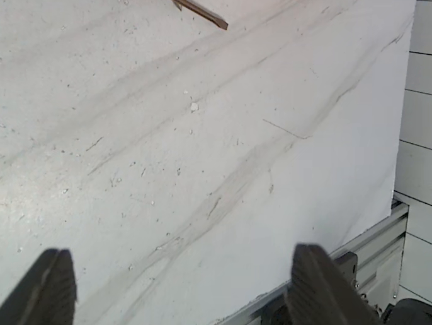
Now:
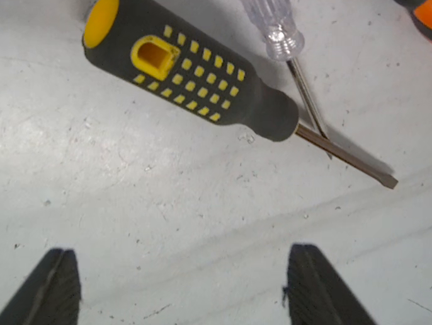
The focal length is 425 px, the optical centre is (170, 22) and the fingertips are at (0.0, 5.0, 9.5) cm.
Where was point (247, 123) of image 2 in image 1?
out of view
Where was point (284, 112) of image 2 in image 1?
out of view
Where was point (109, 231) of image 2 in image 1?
[47, 79]
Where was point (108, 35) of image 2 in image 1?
out of view
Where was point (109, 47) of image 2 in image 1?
out of view
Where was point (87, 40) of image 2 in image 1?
out of view
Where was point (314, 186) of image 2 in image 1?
[176, 34]
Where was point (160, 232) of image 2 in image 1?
[82, 78]
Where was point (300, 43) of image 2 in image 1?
out of view
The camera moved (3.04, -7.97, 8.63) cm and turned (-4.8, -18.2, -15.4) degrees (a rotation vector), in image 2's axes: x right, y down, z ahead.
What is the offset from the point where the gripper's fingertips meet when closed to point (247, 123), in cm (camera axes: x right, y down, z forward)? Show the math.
Same point in image 1: out of view, so can't triangulate
Depth by eye ~ 16.1 cm
Right of the camera ~ 2.9 cm
Down from the camera ~ 3.6 cm
Offset = (right, down, depth) - fingertips = (2.9, 3.6, 16.1) - (0.0, 5.0, 9.5) = (2.9, -1.4, 6.6) cm
If I closed now, would that point be between the fingertips? no
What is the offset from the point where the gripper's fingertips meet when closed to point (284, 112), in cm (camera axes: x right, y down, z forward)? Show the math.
Same point in image 1: out of view, so can't triangulate
Depth by eye ~ 16.4 cm
Right of the camera ~ 4.4 cm
Down from the camera ~ 3.2 cm
Offset = (right, down, depth) - fingertips = (4.4, 3.2, 16.4) - (0.0, 5.0, 9.5) = (4.4, -1.8, 6.9) cm
If I closed now, would that point be between the fingertips? no
